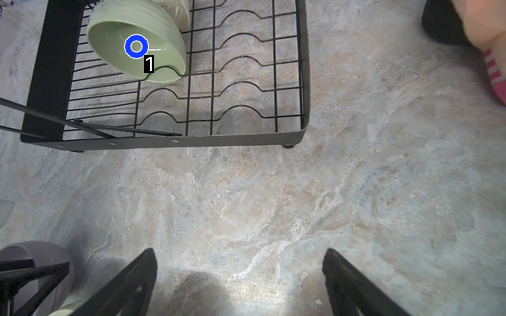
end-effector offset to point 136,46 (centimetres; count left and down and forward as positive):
+15.9, -10.9, +24.1
